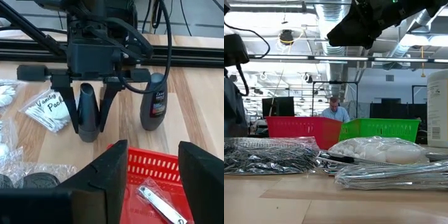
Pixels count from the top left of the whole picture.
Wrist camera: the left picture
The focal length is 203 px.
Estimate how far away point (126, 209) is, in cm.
28.1
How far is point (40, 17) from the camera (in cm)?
244.1
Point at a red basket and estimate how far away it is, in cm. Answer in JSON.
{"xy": [143, 164], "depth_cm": 29.9}
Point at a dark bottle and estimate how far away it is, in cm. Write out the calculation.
Location: (88, 106)
Endpoints: (78, 112), (98, 112)
Size in pixels = 98 - 78 = 20 px
True size: about 3.0 cm
Distance = focal length * true size / size in pixels = 203 * 3.0 / 20 = 30.4 cm
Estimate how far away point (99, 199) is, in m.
0.054
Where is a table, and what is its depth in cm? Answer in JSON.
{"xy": [215, 106], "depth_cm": 44.6}
